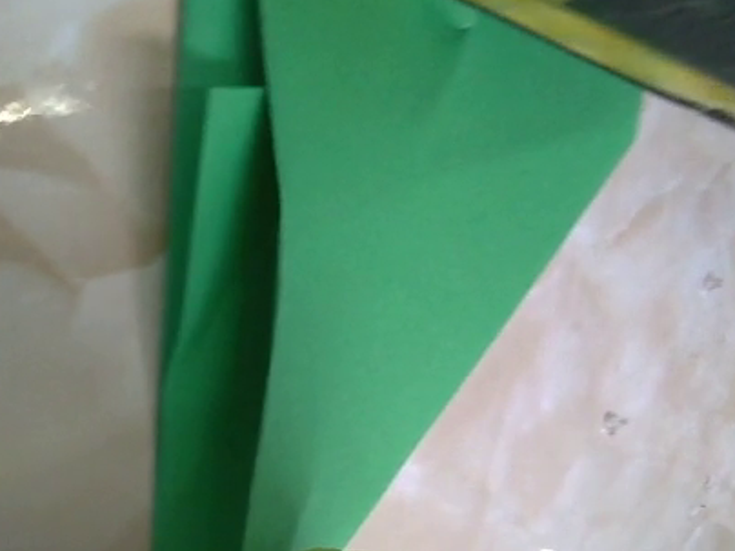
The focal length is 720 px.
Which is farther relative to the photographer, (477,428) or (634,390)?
(634,390)

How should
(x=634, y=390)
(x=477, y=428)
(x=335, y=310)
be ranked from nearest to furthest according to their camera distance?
(x=335, y=310), (x=477, y=428), (x=634, y=390)

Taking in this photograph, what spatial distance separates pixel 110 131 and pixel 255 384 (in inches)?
1.39

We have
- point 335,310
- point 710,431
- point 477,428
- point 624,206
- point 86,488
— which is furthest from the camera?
point 710,431

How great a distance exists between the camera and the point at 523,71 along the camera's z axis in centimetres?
11.5

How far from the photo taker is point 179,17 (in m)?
0.075

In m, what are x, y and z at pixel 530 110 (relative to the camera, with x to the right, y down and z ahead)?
(0.026, -0.027, 0.119)

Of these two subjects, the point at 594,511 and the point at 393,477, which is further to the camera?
the point at 594,511

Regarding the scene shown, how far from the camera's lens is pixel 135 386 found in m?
0.078

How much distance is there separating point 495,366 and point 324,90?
2.42 inches

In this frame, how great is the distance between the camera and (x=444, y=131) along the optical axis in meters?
0.106

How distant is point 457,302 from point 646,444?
3.78 inches

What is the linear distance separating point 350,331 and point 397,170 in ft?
0.076

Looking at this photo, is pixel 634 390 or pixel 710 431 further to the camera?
pixel 710 431

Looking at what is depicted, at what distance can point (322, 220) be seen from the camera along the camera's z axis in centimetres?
9.2

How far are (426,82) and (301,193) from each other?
2.6cm

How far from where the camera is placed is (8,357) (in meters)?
0.068

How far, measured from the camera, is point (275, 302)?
3.49 inches

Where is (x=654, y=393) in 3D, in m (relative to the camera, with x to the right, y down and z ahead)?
(0.071, 0.030, 0.179)

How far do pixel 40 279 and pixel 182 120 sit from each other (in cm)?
2.2

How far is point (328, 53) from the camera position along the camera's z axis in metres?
0.088

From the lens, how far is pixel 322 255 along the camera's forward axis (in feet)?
0.304

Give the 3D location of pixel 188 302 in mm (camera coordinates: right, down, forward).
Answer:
(-20, 3, 80)
